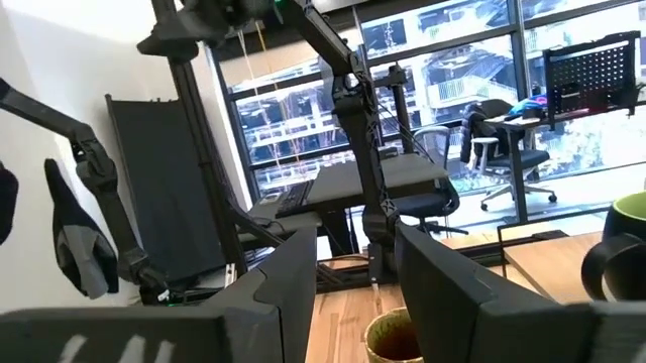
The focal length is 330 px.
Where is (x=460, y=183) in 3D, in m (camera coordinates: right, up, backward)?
(1.462, -0.017, -3.619)

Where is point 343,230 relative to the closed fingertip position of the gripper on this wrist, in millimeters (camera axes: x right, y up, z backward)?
(39, -151, -1024)

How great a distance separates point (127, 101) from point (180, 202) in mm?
1060

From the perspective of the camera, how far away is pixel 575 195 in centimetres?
321.2

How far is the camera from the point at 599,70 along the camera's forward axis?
2.016m

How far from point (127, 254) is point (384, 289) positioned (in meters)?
0.623

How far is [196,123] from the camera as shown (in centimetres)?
70.3

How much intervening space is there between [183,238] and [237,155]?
114.9 cm

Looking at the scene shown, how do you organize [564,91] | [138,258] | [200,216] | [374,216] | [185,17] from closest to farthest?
[185,17], [374,216], [138,258], [564,91], [200,216]

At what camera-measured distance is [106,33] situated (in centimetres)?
305.1

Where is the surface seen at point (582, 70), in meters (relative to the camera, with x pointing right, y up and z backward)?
(1.599, 0.704, -2.033)

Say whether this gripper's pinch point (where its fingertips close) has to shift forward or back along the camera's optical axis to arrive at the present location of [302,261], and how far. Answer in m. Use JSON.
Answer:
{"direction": "back", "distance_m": 0.034}

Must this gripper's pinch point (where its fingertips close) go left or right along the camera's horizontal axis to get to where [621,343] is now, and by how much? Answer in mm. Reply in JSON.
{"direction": "right", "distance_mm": 21}

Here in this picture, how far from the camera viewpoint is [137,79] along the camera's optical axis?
3322mm

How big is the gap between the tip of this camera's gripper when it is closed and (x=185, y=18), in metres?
0.404

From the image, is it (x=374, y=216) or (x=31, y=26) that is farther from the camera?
(x=31, y=26)

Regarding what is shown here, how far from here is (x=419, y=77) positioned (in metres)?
3.535

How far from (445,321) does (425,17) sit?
387.5 cm

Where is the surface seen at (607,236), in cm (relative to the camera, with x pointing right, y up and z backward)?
(25.3, -5.0, -29.3)

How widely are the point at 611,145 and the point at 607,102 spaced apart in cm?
161.7

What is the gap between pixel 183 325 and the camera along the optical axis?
34 mm

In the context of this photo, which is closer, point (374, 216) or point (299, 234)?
point (299, 234)

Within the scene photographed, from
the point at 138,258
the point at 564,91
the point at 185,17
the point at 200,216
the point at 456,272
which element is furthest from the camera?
the point at 200,216

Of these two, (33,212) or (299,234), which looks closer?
(299,234)

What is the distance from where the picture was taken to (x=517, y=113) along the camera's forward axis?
254.3cm

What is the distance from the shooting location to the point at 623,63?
78.15 inches

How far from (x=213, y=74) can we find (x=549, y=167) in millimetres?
3761
